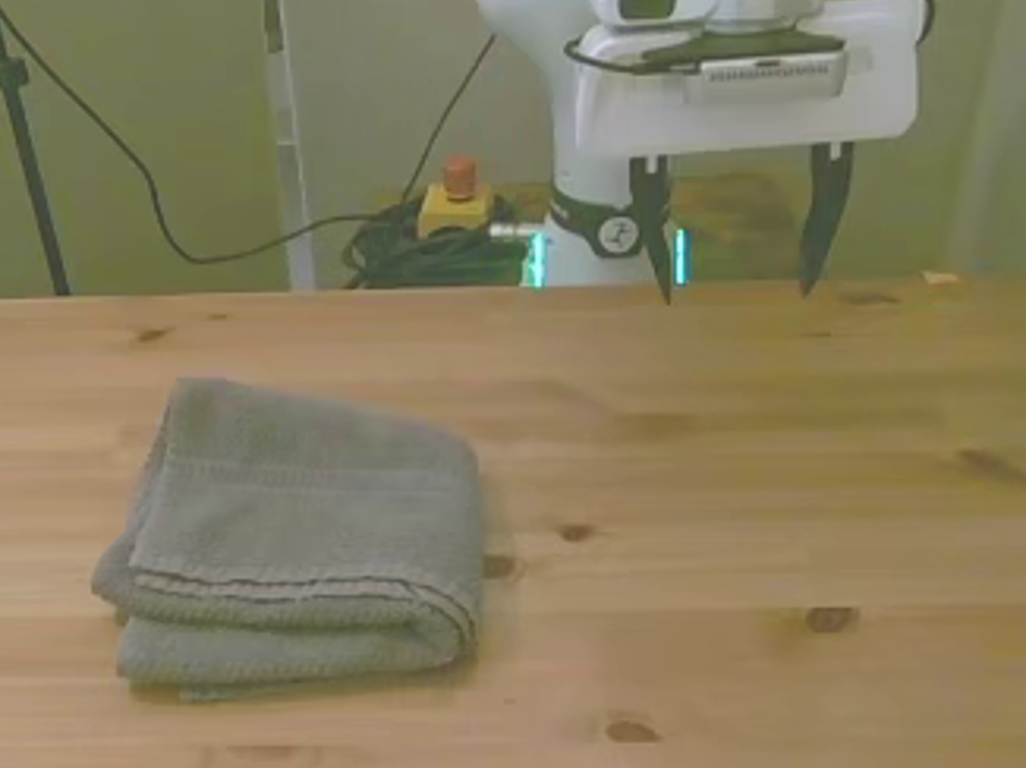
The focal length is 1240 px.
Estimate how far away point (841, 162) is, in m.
0.736
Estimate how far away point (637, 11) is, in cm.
67.9
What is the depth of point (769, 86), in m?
0.710
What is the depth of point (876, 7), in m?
0.694
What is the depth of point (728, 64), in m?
0.708
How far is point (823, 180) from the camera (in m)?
0.742
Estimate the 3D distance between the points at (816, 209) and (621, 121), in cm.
13.4
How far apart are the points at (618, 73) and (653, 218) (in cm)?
9.4
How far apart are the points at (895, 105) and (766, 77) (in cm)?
7.6
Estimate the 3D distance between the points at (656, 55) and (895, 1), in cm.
13.8
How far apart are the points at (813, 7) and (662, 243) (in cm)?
16.1
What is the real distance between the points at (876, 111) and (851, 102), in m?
0.016
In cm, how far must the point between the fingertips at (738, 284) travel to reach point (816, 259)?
5.0
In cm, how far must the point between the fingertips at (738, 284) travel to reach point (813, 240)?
5.4
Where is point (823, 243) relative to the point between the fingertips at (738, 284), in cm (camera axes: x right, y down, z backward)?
4.5, -2.3, 2.6
